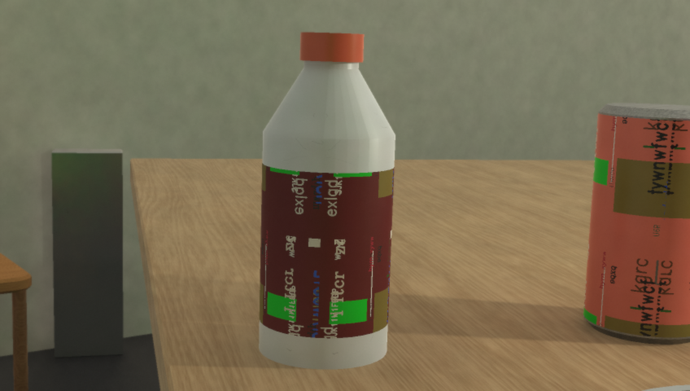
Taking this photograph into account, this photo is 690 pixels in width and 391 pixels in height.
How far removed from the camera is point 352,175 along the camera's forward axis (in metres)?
0.429

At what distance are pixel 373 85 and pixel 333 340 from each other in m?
3.043

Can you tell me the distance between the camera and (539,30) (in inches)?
152.63

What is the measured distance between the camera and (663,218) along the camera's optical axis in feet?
1.582

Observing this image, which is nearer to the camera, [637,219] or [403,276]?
[637,219]

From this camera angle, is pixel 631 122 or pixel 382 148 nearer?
pixel 382 148

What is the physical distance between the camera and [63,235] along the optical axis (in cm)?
276.3

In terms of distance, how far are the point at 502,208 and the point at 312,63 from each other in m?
0.507

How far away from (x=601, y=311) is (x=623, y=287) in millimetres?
20

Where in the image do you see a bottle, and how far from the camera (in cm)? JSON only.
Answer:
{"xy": [326, 214], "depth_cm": 42.9}

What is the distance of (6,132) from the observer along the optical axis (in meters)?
2.734

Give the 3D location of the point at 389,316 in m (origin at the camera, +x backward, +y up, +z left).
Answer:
(-0.532, -0.068, -0.025)

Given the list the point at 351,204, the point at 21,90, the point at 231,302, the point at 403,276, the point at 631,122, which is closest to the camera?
the point at 351,204

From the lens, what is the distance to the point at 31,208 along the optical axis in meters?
2.805

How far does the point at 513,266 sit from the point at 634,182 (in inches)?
7.54

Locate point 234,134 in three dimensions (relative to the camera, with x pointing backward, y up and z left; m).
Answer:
(-3.153, 0.201, 0.366)

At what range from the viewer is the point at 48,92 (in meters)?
2.785

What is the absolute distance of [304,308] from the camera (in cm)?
43.7
